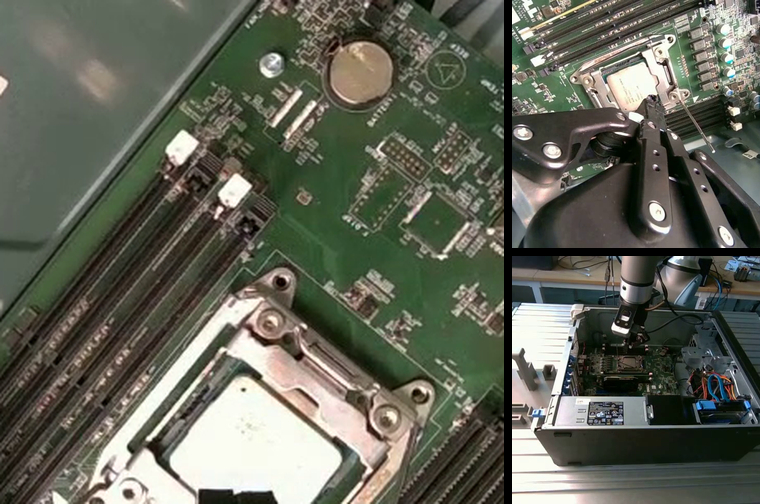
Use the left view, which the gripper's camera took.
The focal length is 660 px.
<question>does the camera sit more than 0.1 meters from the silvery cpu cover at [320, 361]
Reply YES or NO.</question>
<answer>YES</answer>
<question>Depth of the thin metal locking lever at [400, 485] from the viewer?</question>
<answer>0.204 meters</answer>
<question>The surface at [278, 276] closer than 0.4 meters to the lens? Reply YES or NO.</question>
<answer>YES</answer>
